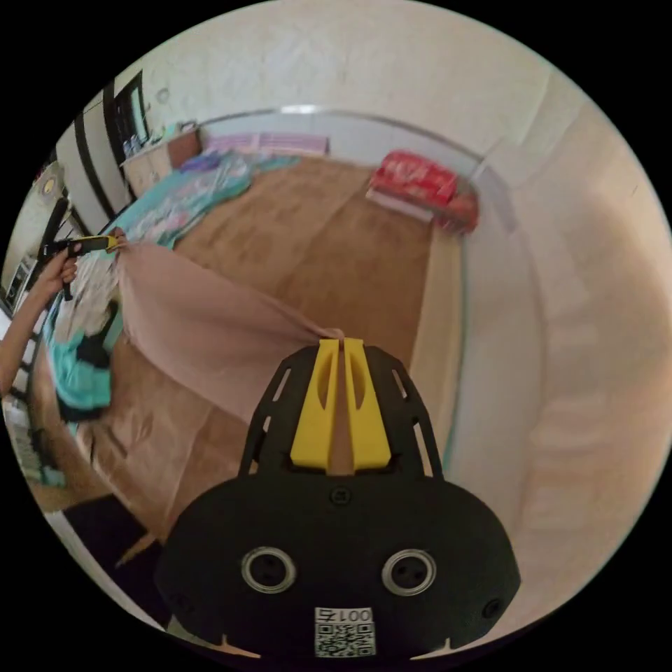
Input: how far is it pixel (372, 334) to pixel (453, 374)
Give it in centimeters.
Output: 31.1 centimeters.
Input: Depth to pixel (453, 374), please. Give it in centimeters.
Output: 59.6 centimeters.
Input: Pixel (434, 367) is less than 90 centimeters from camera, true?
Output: Yes.
